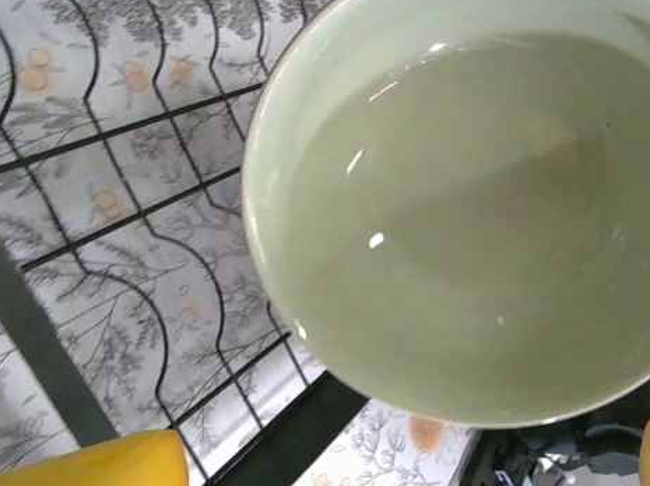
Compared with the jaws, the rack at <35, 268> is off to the left.
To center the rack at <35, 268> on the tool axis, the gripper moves 15.8 centimeters left and 3.5 centimeters down.
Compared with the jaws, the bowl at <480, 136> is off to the right.
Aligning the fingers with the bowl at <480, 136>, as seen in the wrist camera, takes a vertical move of 2.5 centimeters up.
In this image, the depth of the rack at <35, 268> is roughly 23.1 centimeters.
